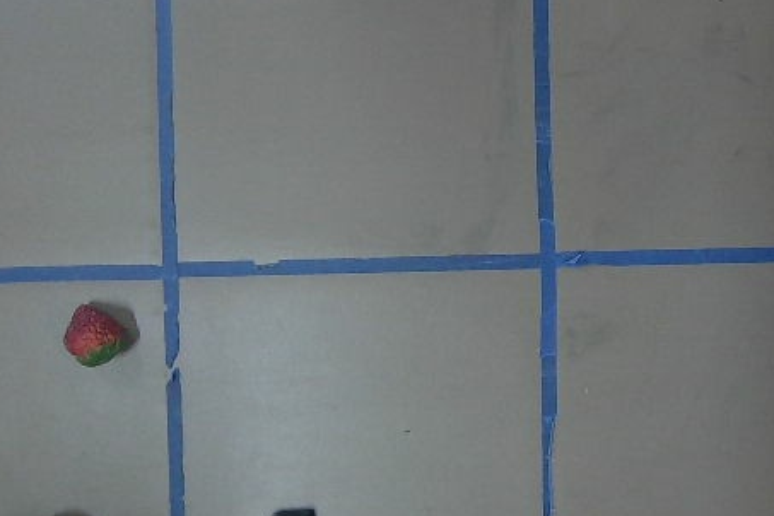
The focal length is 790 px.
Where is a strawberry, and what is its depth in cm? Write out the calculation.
Pixel: (94, 337)
Edges: (73, 317), (113, 357)
Span in pixels = √((113 − 73)² + (357 − 317)²) = 57 px
Real span ≈ 3.5 cm
Depth = focal length × real span ÷ span in pixels = 790 × 3.5 ÷ 57 = 48.5 cm
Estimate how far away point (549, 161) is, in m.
0.509
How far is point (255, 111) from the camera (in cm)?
50.8
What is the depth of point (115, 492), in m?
0.515
